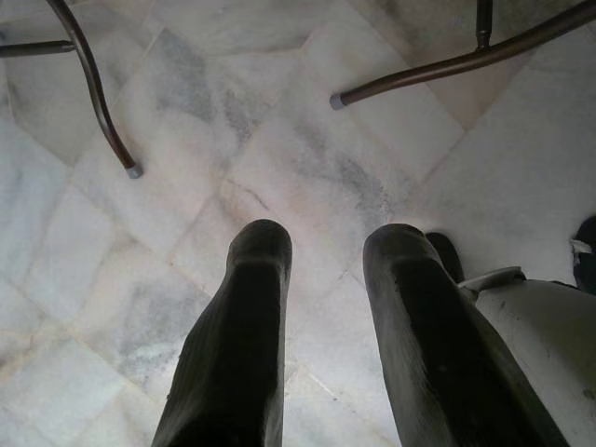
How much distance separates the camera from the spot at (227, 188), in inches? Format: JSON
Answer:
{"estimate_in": 25.9}
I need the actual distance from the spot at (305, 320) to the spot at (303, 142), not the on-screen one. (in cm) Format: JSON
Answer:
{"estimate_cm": 30.1}
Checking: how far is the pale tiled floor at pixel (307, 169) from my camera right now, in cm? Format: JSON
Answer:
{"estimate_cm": 63.3}
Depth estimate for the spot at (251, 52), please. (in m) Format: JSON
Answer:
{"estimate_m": 0.641}
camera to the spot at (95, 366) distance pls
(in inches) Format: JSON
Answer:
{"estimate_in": 28.5}
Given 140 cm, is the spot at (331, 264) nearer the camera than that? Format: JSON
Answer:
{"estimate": true}
